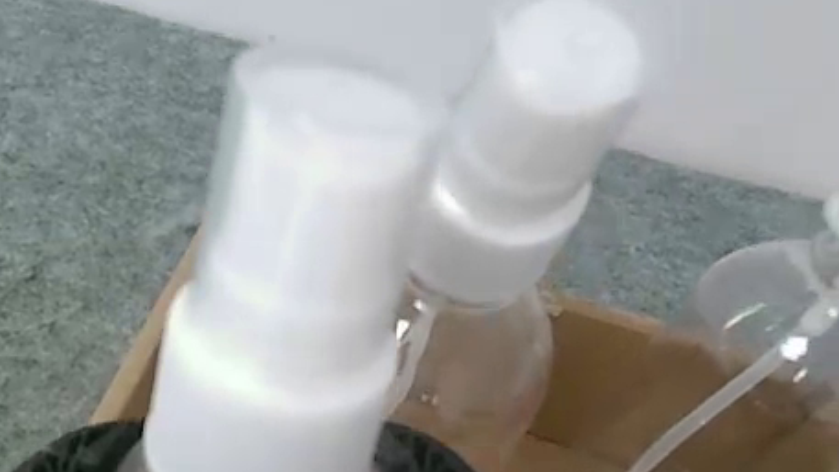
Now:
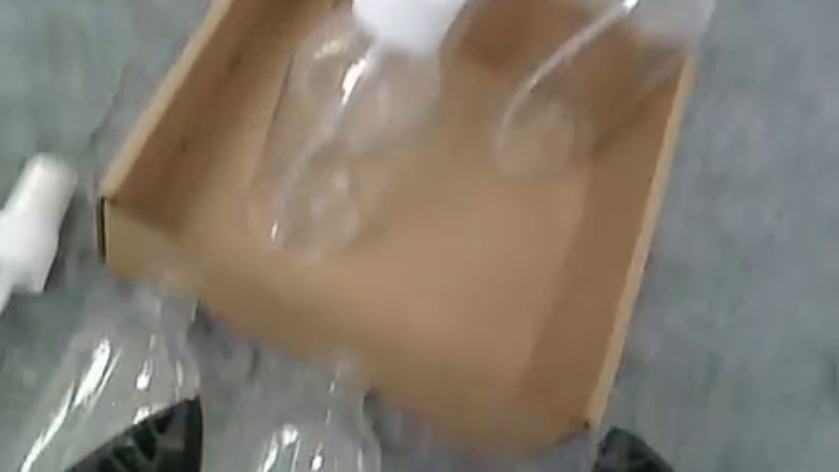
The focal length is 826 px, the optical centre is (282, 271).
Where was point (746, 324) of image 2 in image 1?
out of view
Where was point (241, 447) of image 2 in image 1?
out of view
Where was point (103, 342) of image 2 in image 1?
out of view
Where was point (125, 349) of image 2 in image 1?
out of view
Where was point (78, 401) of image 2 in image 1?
out of view
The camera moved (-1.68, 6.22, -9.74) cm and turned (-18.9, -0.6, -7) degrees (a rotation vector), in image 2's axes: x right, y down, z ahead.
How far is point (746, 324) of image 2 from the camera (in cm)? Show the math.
Match in image 1: out of view, so can't triangulate
Depth ~ 32.8 cm
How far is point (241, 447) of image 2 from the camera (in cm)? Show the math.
Match in image 1: out of view, so can't triangulate
Depth ~ 26.2 cm
